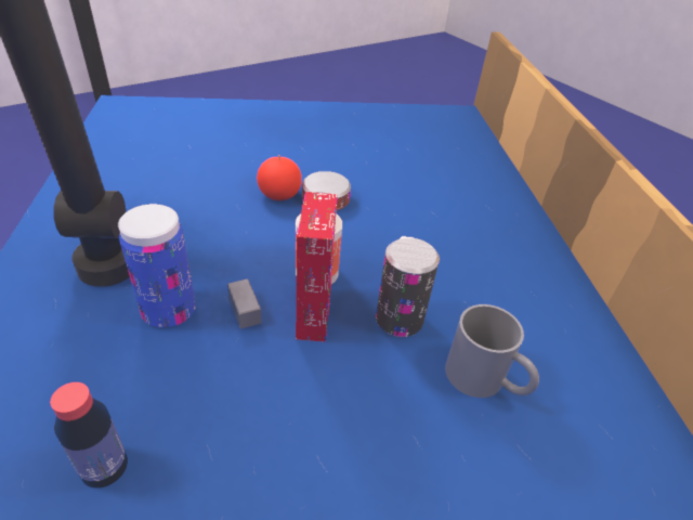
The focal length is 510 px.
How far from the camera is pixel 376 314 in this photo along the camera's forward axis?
0.689 m

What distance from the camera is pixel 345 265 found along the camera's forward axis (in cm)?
77.6

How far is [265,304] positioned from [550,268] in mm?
451

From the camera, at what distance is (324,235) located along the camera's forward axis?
1.811 feet

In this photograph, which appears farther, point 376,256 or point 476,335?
point 376,256

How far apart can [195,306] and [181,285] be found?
0.063 m

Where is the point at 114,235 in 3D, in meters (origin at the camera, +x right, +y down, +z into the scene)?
(-0.303, -0.032, 0.661)

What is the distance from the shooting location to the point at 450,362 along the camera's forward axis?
616 mm

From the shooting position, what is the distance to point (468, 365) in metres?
0.586

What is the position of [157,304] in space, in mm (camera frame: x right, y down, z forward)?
(-233, 55, 625)

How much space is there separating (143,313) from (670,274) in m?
0.660

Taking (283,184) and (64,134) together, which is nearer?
(64,134)

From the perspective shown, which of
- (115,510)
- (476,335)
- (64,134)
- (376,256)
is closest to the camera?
(115,510)

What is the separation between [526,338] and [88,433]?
0.533 m

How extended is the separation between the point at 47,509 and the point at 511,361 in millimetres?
499

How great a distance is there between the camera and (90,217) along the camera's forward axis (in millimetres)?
642

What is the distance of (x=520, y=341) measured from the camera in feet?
1.871

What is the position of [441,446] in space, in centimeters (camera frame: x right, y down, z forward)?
(10.5, 20.6, 56.0)

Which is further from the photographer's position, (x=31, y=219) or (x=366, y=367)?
(x=31, y=219)

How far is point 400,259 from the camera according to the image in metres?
0.607

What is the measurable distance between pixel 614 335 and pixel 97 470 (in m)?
0.656

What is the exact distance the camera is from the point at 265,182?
850 mm

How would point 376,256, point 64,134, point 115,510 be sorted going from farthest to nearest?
point 376,256 > point 64,134 > point 115,510
